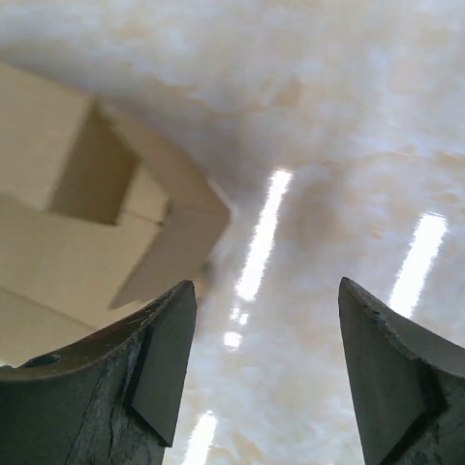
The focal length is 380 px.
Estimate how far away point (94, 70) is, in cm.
24.5
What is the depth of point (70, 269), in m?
0.27
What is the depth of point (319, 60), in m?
0.22
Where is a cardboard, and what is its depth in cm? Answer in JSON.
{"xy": [46, 149], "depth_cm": 14.9}
